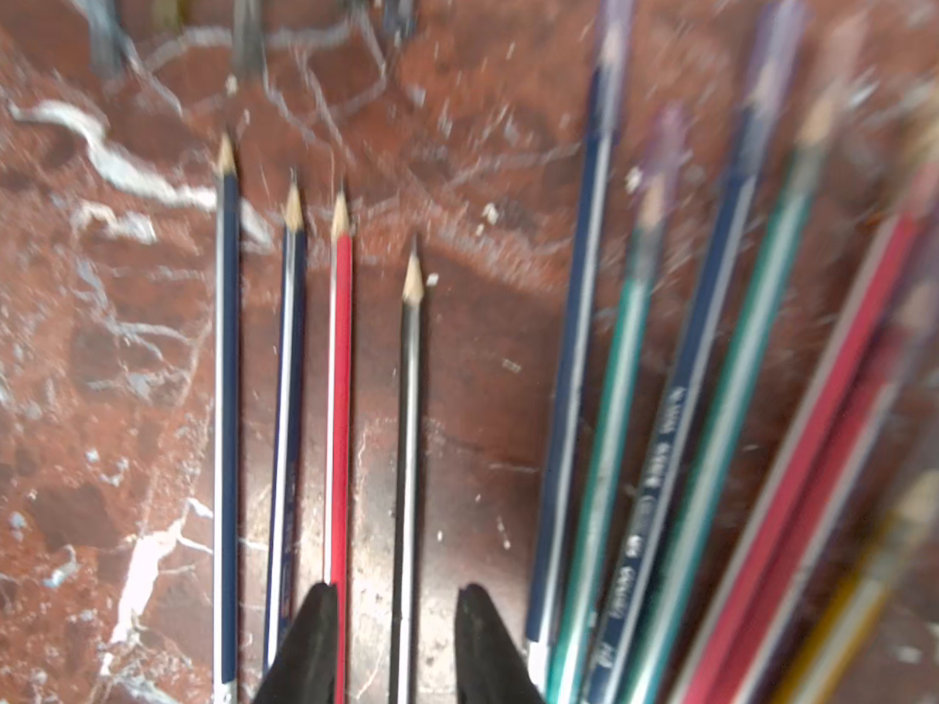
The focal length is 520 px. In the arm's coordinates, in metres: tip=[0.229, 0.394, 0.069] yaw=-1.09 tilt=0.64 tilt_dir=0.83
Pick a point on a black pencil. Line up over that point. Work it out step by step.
Black pencil: pixel (409, 451)
Spot straight below the gripper: (446, 524)
Error right in the picture ≈ -0.010 m
Error up in the picture ≈ 0.019 m
Picture right, in the arm's axes = (cos(yaw), sin(yaw)) = (cos(-1.09), sin(-1.09)) = (0.462, -0.887)
Picture up, in the arm's axes = (-sin(yaw), cos(yaw)) = (0.887, 0.462)
Move = error right × picture right + error up × picture up = -0.010 × (0.462, -0.887) + 0.019 × (0.887, 0.462) = (0.012, 0.018) m
Goal = tip + move = (0.229, 0.394) + (0.012, 0.018) = (0.241, 0.412) m
Length of the move = √(0.012² + 0.018²) = 0.022 m
Lined up before the move (within 0.02 m)? 0.022 ≥ 0.02, so no
